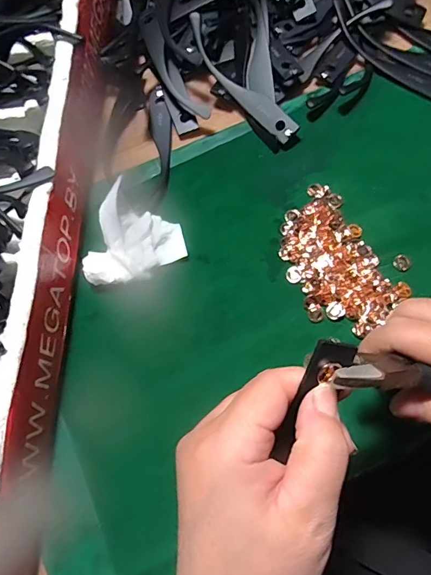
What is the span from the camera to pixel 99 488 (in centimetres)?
28.2

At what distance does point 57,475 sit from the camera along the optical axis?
0.282m

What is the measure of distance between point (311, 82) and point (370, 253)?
0.177 metres

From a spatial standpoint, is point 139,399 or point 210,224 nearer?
point 139,399

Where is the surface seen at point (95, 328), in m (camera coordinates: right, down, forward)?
(-0.092, 0.031, 0.320)

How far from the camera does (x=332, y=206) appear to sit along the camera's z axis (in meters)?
0.337

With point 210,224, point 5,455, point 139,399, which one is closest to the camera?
point 5,455

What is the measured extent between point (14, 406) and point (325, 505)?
18.4 centimetres

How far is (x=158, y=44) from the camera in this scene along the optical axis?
38.0 cm

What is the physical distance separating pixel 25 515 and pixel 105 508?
0.049 m

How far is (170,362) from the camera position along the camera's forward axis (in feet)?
1.015

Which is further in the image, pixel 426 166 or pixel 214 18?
pixel 214 18

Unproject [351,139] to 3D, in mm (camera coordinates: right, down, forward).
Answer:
(117, -127, 363)

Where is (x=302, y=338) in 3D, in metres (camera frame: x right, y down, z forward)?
(0.064, 0.038, 0.305)

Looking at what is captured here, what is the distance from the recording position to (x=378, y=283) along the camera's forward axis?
31.2 cm

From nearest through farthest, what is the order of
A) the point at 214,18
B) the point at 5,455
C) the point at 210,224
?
the point at 5,455
the point at 210,224
the point at 214,18

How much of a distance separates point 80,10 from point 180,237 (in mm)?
206

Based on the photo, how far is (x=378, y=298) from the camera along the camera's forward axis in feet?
1.009

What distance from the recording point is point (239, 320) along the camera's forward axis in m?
0.316

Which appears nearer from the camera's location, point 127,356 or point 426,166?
point 127,356

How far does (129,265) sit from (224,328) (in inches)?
3.46

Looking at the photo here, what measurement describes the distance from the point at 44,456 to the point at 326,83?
37.8 centimetres

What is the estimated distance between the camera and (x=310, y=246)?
325mm
